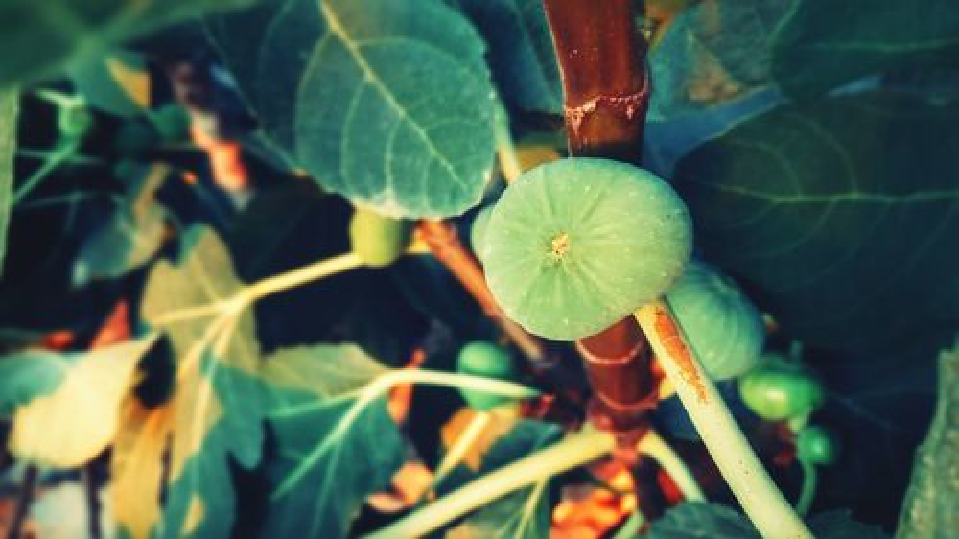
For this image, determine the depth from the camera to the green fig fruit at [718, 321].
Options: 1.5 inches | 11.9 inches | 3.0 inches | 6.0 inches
11.9 inches

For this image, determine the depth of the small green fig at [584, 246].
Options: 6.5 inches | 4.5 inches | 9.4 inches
9.4 inches

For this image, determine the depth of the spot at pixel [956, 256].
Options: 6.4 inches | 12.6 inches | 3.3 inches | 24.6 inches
12.6 inches

